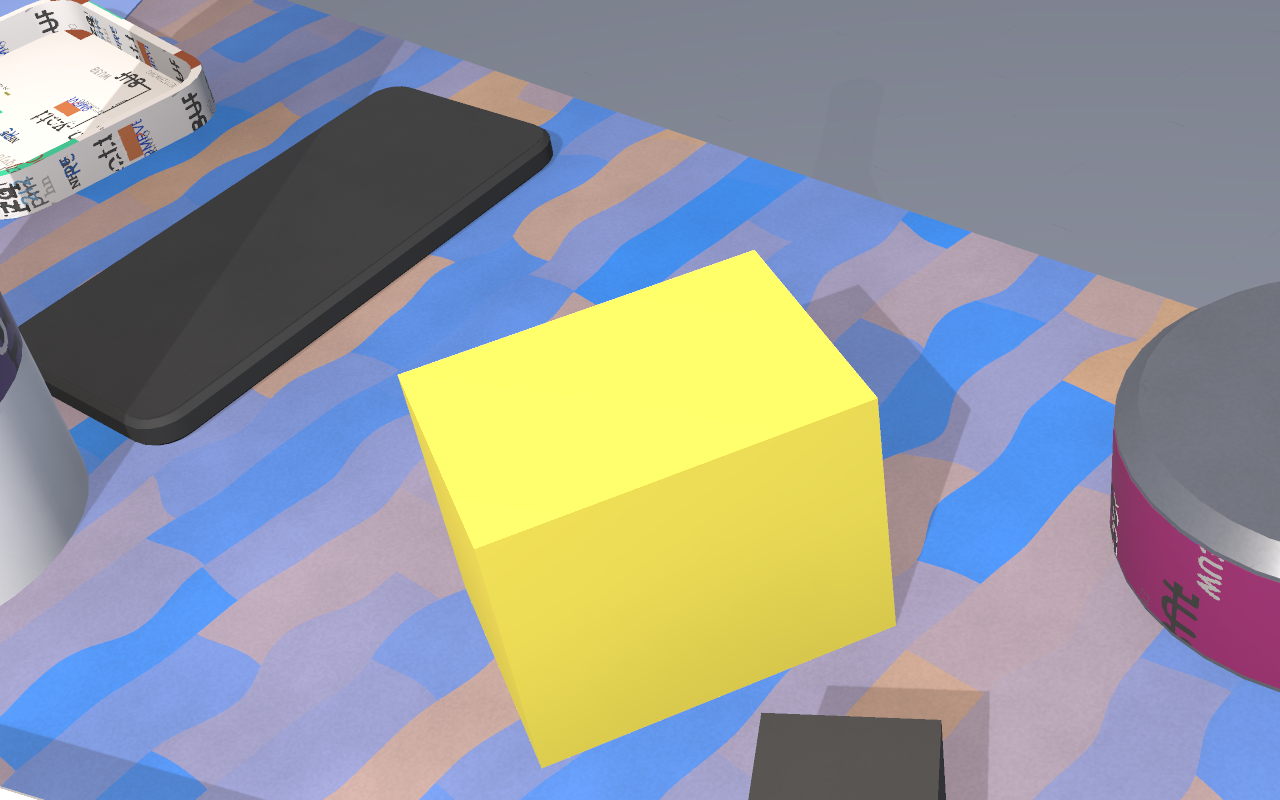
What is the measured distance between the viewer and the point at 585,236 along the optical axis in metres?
0.430

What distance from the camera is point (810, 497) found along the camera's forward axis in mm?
283

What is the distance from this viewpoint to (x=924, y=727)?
0.257 meters

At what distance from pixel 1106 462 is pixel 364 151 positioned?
0.233 m

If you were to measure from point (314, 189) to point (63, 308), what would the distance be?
0.244ft

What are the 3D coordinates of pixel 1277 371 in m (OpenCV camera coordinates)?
(0.116, -0.005, 0.297)

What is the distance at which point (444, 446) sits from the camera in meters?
0.283

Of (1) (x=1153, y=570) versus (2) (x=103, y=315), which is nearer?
(1) (x=1153, y=570)

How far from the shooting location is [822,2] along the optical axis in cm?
229.6

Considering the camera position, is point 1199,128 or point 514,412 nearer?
point 514,412

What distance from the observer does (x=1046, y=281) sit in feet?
1.264

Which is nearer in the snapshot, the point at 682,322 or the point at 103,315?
the point at 682,322

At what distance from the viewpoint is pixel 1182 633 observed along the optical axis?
0.955 ft

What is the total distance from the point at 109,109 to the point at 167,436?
178mm

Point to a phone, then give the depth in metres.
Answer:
(276, 261), 0.429 metres

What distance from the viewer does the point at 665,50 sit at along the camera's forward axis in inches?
88.94

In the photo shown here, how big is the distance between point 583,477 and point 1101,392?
0.136 metres

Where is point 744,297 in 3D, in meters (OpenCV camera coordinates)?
(0.019, -0.019, 0.303)
